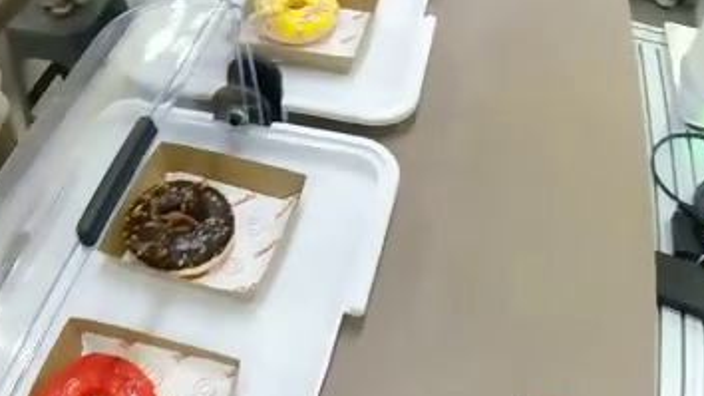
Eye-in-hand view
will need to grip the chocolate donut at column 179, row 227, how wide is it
91mm
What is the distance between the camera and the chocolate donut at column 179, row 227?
593mm
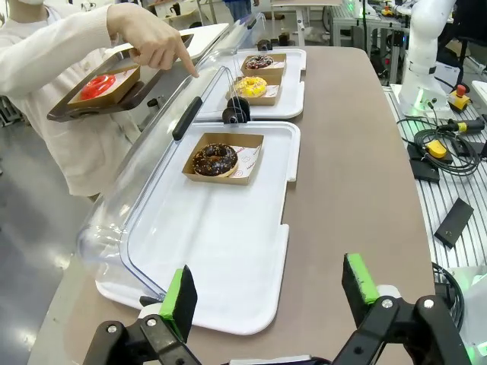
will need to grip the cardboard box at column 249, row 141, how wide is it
146mm
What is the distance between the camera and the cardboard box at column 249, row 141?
599mm
